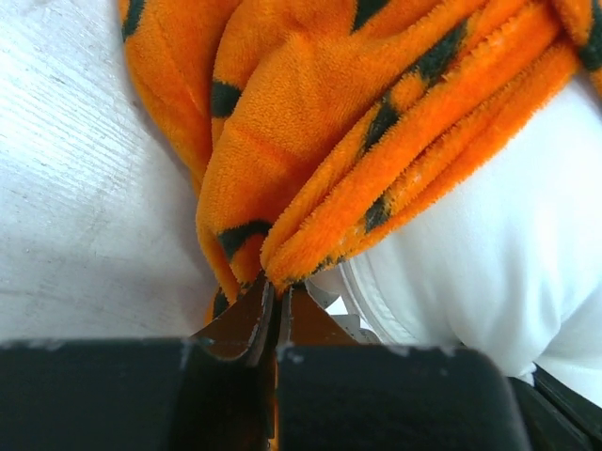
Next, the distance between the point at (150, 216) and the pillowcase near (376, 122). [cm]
11.8
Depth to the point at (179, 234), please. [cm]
18.6
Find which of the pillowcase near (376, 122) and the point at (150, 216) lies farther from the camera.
point at (150, 216)
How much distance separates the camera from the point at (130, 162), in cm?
16.6
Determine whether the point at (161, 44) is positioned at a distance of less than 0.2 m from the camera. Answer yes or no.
yes
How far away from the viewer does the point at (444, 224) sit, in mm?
126
